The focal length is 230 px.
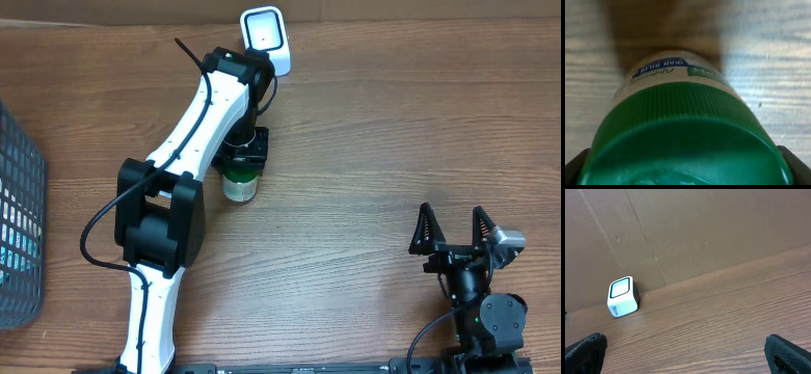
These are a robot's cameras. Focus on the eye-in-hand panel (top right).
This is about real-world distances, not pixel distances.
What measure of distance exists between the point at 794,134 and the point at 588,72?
6.15 inches

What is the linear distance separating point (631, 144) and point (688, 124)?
0.02 metres

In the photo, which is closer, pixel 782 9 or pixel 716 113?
pixel 716 113

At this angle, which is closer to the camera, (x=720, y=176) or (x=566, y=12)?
(x=720, y=176)

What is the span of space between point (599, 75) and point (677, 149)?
0.333 feet

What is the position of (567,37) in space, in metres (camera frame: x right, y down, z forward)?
(-0.071, -0.032, 0.132)

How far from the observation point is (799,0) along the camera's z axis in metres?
0.12

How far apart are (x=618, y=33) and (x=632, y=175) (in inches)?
3.44

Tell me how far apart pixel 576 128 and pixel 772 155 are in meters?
0.16

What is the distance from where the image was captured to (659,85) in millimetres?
86

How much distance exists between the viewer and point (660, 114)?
68 mm

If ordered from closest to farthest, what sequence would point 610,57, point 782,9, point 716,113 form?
point 716,113 → point 782,9 → point 610,57

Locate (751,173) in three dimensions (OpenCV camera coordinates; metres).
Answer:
(0.019, 0.024, 0.073)

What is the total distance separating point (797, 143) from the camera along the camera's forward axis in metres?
0.19

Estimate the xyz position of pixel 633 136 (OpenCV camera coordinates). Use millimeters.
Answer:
(-15, 12, 66)

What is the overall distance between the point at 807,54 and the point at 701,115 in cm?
10.0

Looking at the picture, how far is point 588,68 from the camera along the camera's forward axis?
0.14 meters

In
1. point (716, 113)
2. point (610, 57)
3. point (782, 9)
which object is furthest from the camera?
point (610, 57)

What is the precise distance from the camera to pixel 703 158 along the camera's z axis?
2.74 inches

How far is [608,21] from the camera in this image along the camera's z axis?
125 millimetres

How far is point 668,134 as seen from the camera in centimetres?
6.7

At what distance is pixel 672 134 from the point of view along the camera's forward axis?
0.07 metres

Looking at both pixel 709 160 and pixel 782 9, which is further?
pixel 782 9
